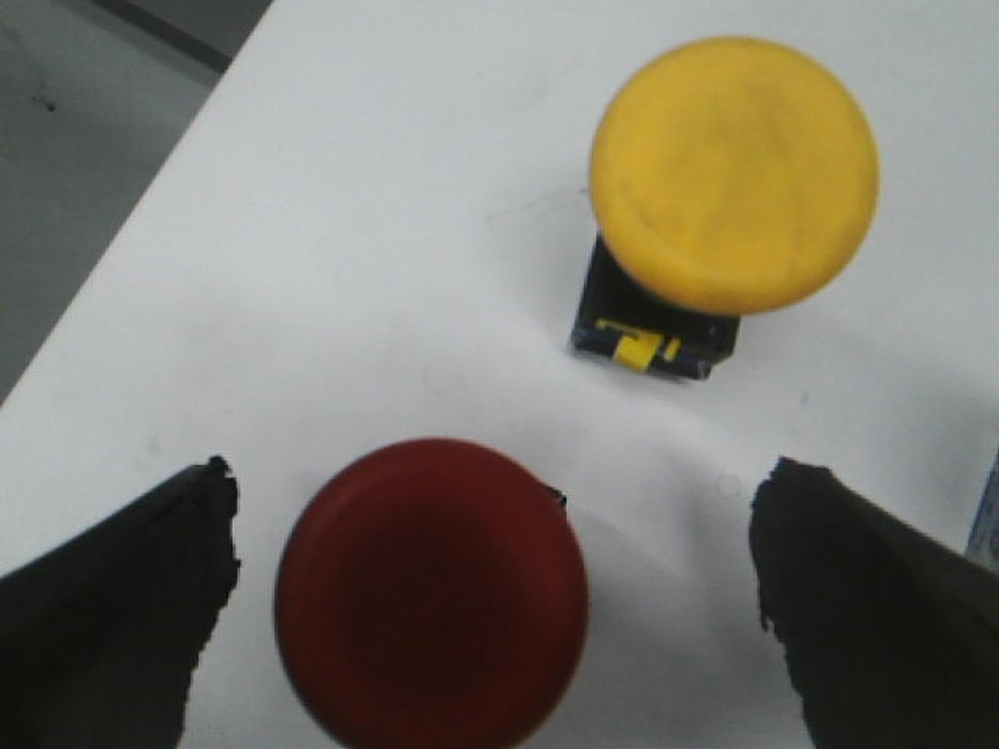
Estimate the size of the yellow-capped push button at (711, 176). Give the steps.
Actual size ≈ 3.8 cm
Edges: (590, 176), (876, 176)
Apparent size = 876 - 590 = 286 px
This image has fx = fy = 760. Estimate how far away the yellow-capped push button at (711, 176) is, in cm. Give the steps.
Depth = focal length × actual size / apparent size = 760 × 3.8 / 286 = 10.1 cm
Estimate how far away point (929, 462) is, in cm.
16.8
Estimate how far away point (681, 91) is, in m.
0.10
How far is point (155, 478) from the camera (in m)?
0.17
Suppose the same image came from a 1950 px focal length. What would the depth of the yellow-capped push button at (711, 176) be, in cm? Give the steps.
Depth = focal length × actual size / apparent size = 1950 × 3.8 / 286 = 25.9 cm
